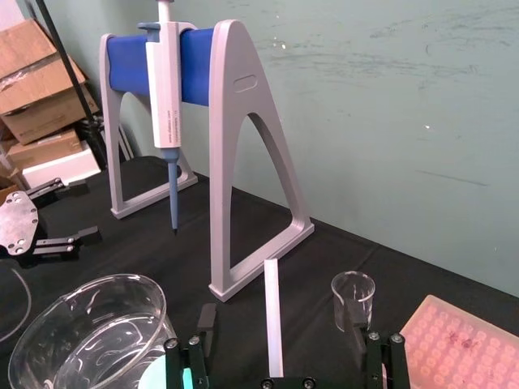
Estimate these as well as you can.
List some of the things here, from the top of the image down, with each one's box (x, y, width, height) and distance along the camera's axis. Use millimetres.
- pipette: [144, 0, 38, 235], 299 mm
- cardboard box: [0, 19, 57, 60], 1380 mm
- gray blue pipette stand: [100, 20, 215, 281], 272 mm
- cardboard box: [1, 86, 97, 58], 1492 mm
- cardboard box: [7, 130, 75, 39], 1491 mm
- white box: [23, 141, 78, 47], 1521 mm
- small glass beaker: [331, 271, 44, 61], 315 mm
- large glass bowl: [8, 274, 166, 115], 248 mm
- pink pipette tip box: [401, 295, 118, 94], 233 mm

